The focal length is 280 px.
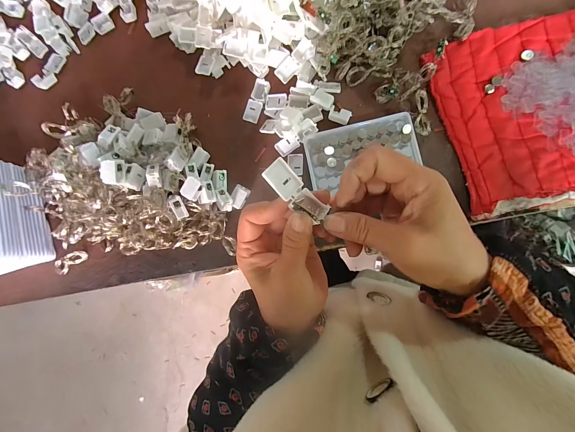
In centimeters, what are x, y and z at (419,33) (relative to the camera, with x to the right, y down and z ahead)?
(16.6, -23.0, 34.5)

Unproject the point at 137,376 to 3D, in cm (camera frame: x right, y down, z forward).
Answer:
(-59.1, 62.8, 110.5)

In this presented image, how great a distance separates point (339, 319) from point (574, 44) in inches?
15.92

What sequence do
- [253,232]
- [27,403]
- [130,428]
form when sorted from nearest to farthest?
1. [253,232]
2. [130,428]
3. [27,403]

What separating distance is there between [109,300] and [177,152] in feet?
3.689

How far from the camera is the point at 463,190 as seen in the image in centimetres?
32.3

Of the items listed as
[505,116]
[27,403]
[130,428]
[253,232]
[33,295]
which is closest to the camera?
[253,232]

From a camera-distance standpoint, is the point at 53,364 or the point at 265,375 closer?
the point at 265,375

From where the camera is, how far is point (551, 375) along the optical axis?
183mm

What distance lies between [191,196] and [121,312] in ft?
3.599

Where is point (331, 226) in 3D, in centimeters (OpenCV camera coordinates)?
(3.3, 0.8, 20.5)

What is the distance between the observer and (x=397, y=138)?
328 mm

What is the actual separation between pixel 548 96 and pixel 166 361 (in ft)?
4.298

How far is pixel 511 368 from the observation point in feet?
0.624

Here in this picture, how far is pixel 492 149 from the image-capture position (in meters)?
0.320

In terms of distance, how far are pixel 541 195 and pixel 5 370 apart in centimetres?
200.5

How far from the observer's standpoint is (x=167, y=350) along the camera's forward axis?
1104 millimetres

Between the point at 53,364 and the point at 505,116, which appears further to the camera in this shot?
the point at 53,364

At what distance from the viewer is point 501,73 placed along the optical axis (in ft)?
1.058

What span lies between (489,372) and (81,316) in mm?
1475

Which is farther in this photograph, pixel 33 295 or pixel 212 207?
pixel 33 295

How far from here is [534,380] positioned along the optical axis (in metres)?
0.182

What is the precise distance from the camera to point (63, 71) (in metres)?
0.406
